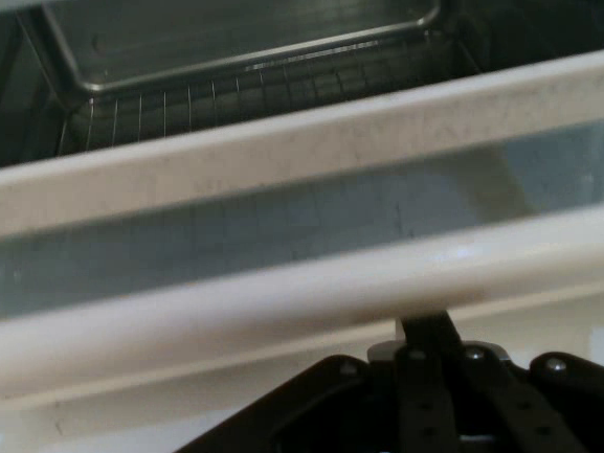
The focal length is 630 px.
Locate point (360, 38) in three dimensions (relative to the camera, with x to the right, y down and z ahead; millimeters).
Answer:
(62, -200, 672)

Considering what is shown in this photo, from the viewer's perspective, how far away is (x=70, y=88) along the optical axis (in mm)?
660

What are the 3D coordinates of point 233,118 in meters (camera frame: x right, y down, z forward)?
(-0.068, -0.108, 0.634)

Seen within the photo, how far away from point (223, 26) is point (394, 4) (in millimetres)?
177

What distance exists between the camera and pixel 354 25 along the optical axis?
66.8 cm

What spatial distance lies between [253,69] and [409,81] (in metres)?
0.17

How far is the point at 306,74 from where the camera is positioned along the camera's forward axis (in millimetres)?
665

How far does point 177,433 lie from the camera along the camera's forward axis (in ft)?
1.37

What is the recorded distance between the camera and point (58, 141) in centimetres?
63.2

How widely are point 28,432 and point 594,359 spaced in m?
0.37

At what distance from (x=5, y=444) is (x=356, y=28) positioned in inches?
19.69

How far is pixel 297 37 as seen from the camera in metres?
0.67

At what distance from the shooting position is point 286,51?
26.52 inches

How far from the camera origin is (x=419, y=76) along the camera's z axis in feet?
2.07

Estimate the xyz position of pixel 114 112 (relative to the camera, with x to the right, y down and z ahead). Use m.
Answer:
(-0.195, -0.119, 0.663)

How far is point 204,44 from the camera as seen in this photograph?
0.66 meters

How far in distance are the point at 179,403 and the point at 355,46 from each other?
0.42 metres

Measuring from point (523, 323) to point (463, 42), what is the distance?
31.7cm
